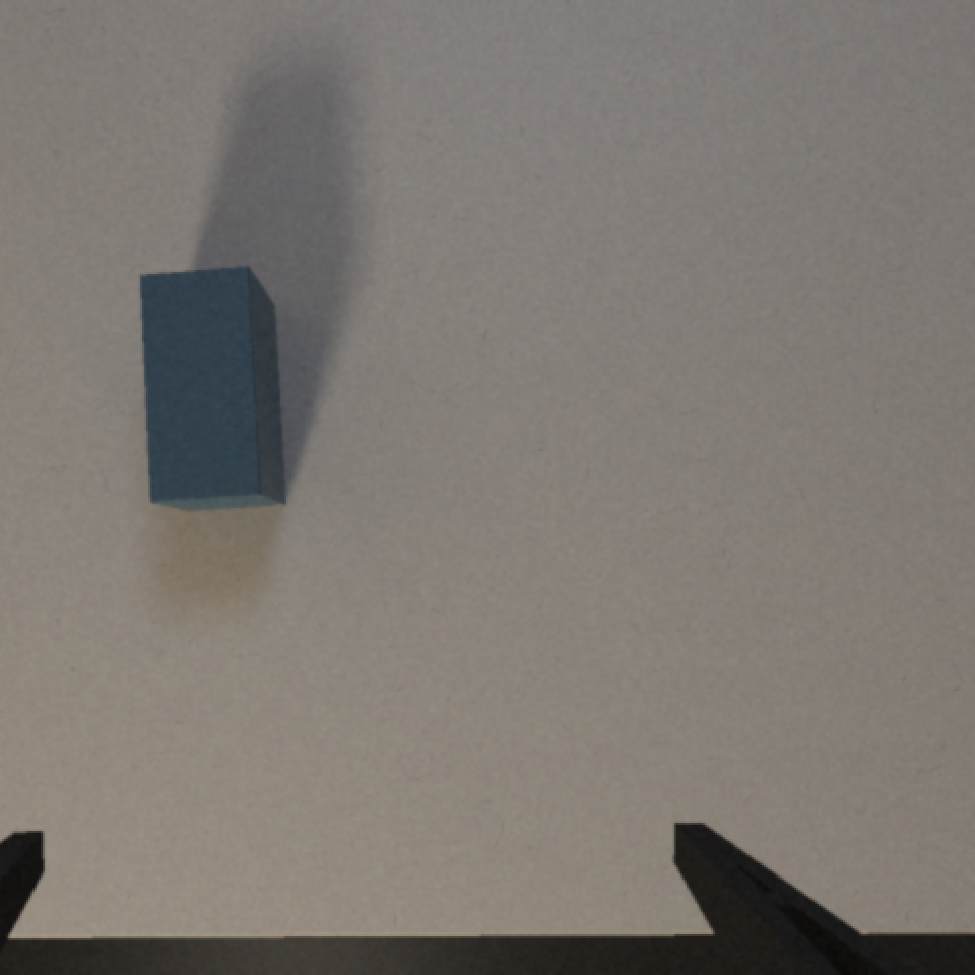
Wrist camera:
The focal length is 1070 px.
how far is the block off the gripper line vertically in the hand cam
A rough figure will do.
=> Up: 0.06 m
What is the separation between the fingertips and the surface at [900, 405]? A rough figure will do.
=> About 0.41 m
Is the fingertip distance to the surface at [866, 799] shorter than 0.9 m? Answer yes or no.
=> Yes
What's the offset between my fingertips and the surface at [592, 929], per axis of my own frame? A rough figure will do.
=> Right: 0.10 m, down: 0.17 m and forward: 0.30 m
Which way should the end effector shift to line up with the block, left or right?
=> Left
